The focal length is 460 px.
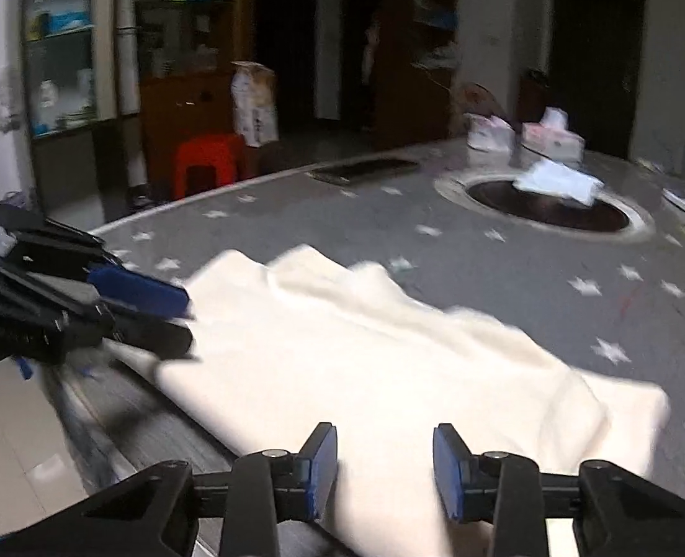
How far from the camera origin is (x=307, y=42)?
488.9 centimetres

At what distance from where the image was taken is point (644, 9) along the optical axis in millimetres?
3334

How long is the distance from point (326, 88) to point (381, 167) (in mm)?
4878

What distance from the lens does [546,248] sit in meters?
0.422

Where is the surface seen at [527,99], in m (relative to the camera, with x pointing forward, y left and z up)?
(4.090, -1.785, 1.820)

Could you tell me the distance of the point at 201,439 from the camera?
0.205 metres

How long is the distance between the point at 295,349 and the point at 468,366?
0.088m

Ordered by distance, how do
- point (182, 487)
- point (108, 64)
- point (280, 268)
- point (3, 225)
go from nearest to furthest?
point (182, 487)
point (3, 225)
point (280, 268)
point (108, 64)

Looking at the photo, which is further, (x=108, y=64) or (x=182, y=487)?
(x=108, y=64)

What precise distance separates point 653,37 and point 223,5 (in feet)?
13.258

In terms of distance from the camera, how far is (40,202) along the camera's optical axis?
1463 millimetres

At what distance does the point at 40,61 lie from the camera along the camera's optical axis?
4.233ft

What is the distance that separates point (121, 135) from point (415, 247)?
1.776m

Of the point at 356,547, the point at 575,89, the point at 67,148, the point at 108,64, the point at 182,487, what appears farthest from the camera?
the point at 575,89

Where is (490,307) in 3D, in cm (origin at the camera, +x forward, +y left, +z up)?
(31.6, -10.5, -2.0)

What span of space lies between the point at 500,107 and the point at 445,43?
822 mm

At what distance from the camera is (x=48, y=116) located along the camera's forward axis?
1.406 m

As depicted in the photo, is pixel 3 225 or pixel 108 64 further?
pixel 108 64

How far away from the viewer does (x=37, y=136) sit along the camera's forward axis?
4.602 feet

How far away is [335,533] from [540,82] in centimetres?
488.7

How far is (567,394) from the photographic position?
194 millimetres

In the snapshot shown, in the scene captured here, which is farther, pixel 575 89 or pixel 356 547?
pixel 575 89

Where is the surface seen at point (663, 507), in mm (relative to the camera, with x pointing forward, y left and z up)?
(56, -54, -38)
